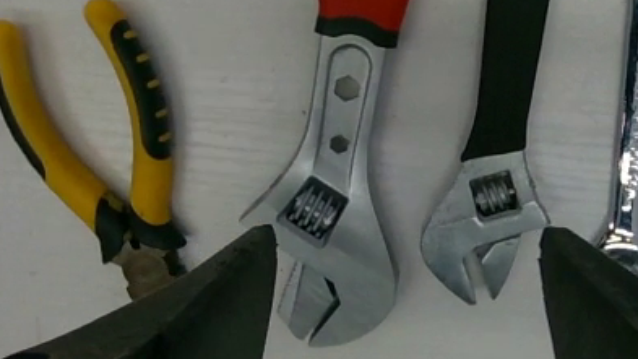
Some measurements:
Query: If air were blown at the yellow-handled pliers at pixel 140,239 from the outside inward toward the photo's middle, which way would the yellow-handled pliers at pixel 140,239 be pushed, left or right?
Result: right
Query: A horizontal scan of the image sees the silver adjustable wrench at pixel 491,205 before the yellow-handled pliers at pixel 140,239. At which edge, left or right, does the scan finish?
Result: left
